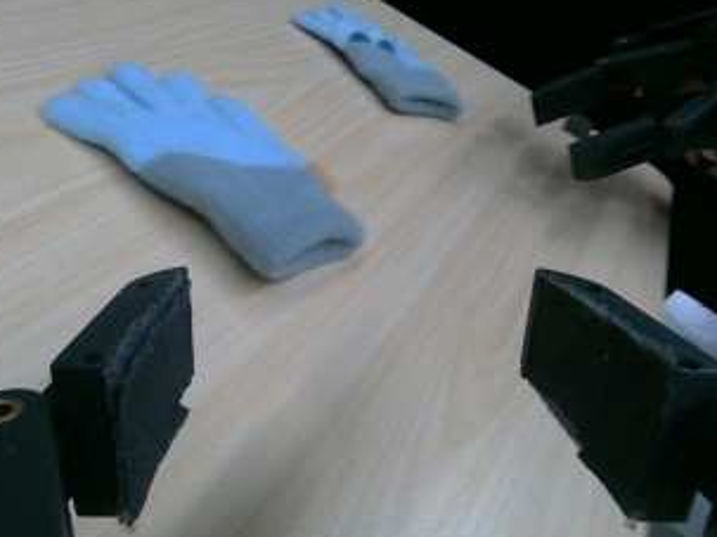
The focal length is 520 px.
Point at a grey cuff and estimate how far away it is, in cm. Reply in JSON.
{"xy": [412, 88], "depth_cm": 30.9}
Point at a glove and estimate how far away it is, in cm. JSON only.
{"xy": [188, 136], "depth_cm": 20.7}
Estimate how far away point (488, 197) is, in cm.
28.0
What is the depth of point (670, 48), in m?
0.285
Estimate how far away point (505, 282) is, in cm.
23.2
